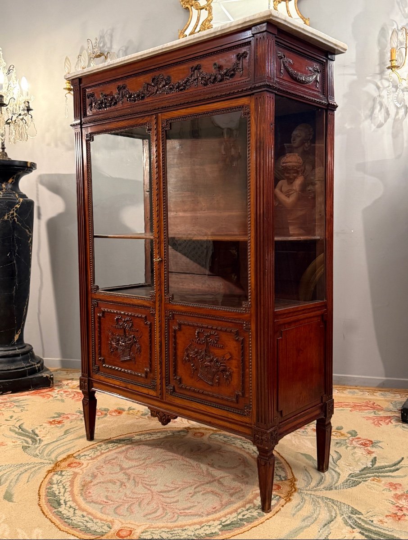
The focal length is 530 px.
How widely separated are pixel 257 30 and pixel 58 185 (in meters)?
2.88

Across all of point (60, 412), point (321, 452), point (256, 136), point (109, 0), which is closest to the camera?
point (256, 136)

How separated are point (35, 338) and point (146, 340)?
7.88 ft

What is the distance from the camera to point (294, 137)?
236 centimetres

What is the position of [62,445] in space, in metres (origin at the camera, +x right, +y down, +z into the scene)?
(-0.80, 0.99, 3.01)

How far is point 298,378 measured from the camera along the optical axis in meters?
2.40

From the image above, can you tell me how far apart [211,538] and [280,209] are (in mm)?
1367

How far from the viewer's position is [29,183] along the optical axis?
4.68m

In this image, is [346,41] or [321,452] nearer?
[321,452]

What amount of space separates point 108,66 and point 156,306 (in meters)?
1.24

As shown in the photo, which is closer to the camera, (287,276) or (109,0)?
(287,276)

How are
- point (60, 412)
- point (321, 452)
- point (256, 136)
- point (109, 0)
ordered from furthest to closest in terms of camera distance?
1. point (109, 0)
2. point (60, 412)
3. point (321, 452)
4. point (256, 136)

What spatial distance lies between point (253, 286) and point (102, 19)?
3170 millimetres

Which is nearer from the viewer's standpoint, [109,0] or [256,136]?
[256,136]

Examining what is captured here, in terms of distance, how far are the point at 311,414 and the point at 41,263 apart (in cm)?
303

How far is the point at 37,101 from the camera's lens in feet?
15.2

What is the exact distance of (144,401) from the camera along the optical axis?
9.00 ft

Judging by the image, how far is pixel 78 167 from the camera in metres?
2.96

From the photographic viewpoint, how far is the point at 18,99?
3949 mm

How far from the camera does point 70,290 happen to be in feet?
15.2

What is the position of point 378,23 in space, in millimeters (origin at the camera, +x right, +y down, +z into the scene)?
(1237, -1743, 3760)

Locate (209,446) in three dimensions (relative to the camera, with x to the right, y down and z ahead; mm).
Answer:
(29, 982, 2955)

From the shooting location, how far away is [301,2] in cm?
383
